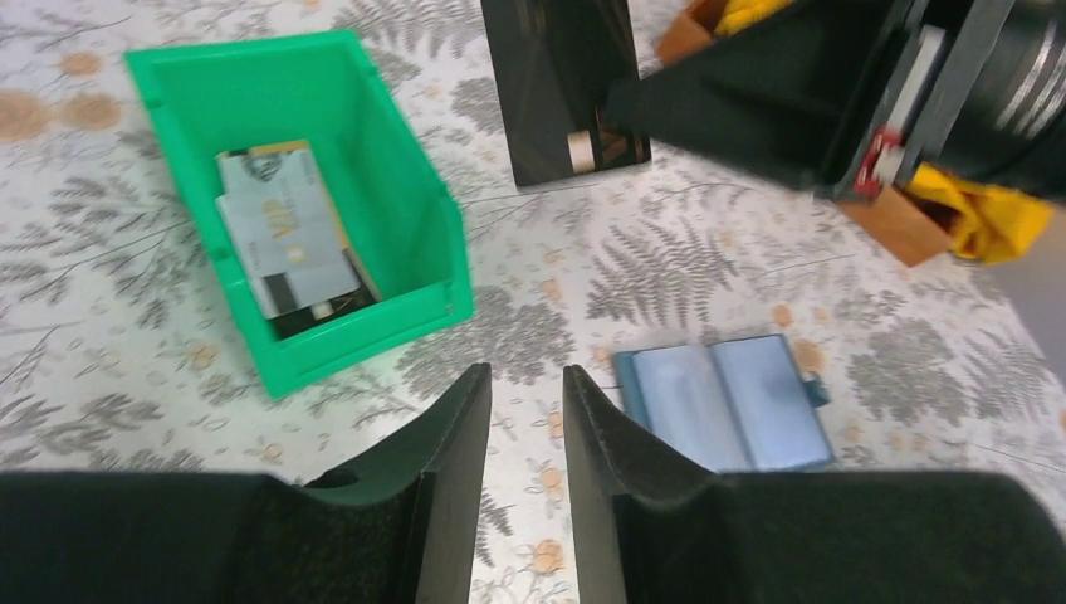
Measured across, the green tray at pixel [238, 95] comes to 11.7cm.
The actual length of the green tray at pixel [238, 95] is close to 18.3cm.
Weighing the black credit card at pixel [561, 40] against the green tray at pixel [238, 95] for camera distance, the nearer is the black credit card.
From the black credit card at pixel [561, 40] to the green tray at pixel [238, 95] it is 21.0cm.
